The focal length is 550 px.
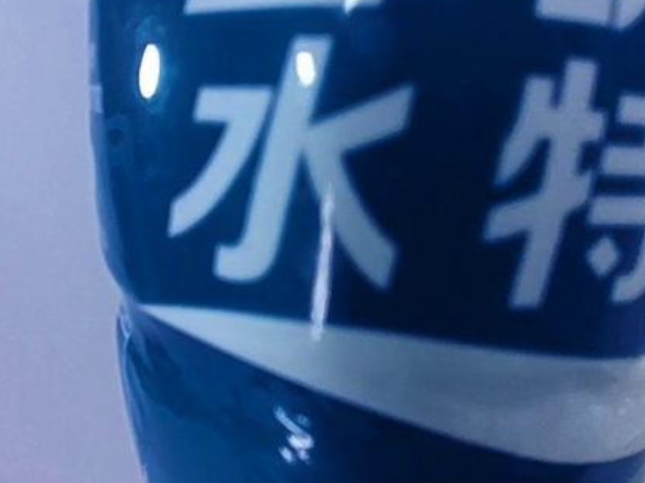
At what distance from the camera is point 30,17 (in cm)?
49.8

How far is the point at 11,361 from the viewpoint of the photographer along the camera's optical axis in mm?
534

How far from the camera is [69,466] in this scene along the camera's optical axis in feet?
1.83

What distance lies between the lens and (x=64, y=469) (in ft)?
1.83

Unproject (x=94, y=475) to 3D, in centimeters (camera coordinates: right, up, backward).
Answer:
(-26.5, -27.3, -56.6)

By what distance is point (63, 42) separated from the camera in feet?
1.67

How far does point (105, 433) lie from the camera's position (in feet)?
1.85

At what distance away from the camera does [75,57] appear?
51.3cm

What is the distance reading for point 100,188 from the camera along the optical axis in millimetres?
539

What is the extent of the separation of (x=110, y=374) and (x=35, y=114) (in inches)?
11.21

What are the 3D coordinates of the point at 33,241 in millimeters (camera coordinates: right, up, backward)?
(-303, -4, -528)

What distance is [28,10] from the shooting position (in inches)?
19.52

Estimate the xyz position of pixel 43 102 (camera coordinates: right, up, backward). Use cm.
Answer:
(-29.3, 13.9, -51.3)
